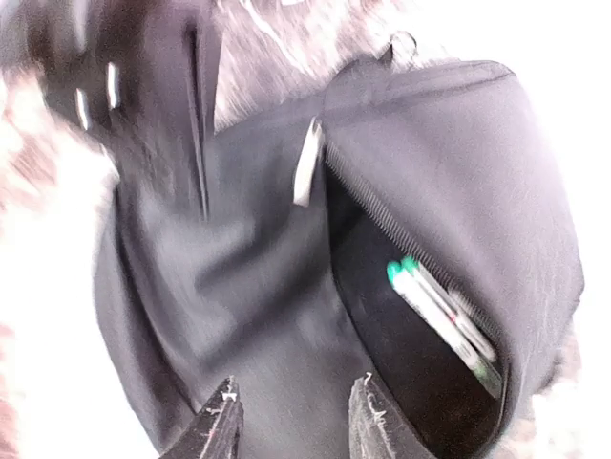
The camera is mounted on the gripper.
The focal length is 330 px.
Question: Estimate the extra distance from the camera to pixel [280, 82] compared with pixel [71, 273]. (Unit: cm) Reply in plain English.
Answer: The additional distance from the camera to pixel [280, 82], beyond pixel [71, 273], is 10.6 centimeters.

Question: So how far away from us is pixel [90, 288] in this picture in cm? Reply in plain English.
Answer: The camera's distance to pixel [90, 288] comes out to 23.9 centimeters.

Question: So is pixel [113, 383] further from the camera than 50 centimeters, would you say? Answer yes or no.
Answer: No.

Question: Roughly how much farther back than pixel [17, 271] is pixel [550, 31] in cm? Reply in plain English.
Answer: From the viewpoint, pixel [550, 31] is farther than pixel [17, 271] by approximately 7.5 centimeters.

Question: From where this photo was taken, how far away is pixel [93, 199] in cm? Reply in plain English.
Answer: In this image, the depth of pixel [93, 199] is roughly 26.2 centimeters.

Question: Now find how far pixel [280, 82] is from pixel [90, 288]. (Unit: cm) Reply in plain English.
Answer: The Euclidean distance from pixel [90, 288] to pixel [280, 82] measures 28.7 centimeters.

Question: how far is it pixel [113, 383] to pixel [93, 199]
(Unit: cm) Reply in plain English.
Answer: distance from pixel [113, 383] to pixel [93, 199] is roughly 16.5 centimeters

